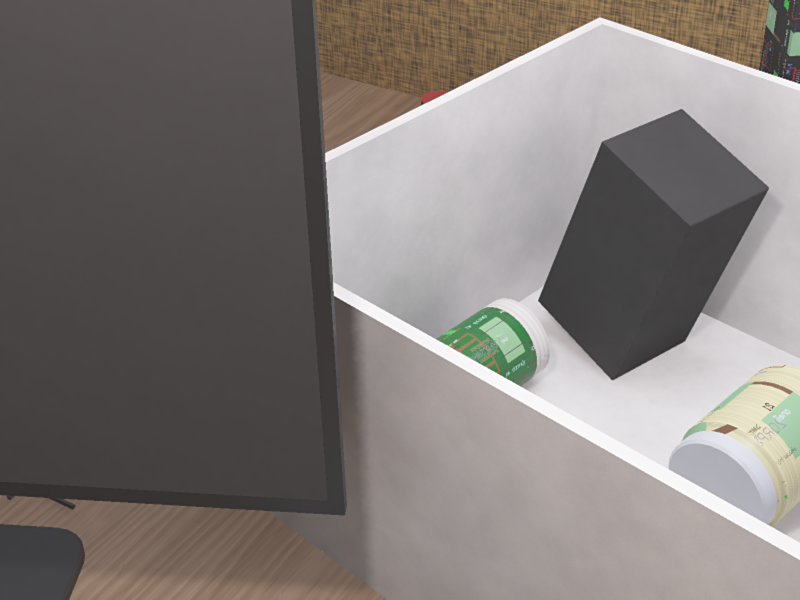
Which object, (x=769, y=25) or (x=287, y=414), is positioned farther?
(x=769, y=25)

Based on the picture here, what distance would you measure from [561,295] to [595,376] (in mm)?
67

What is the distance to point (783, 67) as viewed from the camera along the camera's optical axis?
96.0cm

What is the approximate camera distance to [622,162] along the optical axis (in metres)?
0.919

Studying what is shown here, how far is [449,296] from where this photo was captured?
1028 mm

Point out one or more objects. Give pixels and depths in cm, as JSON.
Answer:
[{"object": "box", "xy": [649, 241], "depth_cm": 92.6}]

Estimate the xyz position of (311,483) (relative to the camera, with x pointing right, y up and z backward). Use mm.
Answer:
(-48, -100, -724)

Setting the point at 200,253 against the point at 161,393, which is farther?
the point at 161,393

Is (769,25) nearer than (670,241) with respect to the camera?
No

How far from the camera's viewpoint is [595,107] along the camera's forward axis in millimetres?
1072

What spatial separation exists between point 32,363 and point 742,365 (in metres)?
0.565

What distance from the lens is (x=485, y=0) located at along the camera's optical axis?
1.390m

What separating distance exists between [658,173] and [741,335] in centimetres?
20.7

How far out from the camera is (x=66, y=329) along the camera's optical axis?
2.231 ft

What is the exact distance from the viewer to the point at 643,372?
102.6 centimetres

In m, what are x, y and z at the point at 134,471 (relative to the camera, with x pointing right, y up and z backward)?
(-0.146, -0.094, -0.733)

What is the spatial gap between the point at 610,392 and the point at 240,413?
0.391 m

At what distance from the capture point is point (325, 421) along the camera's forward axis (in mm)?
698
